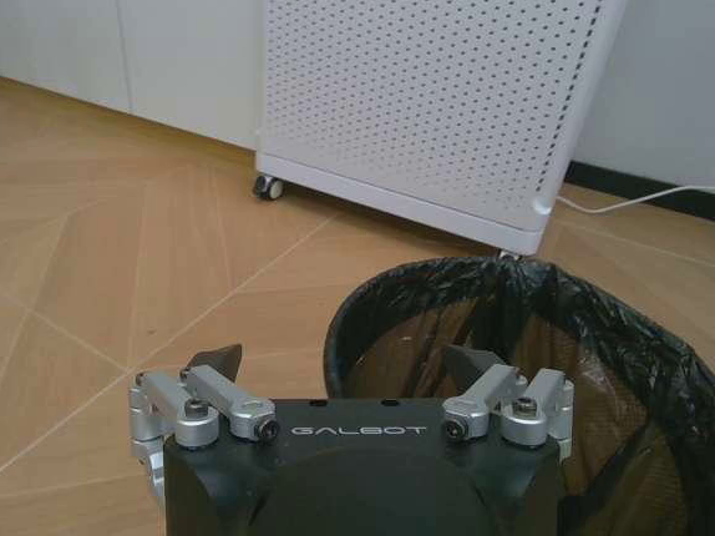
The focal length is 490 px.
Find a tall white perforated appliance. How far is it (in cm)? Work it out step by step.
Position in the image: (434, 69)
Opposite edges: (266, 82), (591, 96)
Size in the image = √((591 − 266)² + (96 − 82)²) = 325 px
Physical size ≈ 55.2 cm
Depth = focal length × physical size ÷ size in the image = 490 × 55.2 ÷ 325 = 83.2 cm
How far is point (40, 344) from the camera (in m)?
0.642
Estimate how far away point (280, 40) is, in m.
0.885
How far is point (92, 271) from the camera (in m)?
0.777
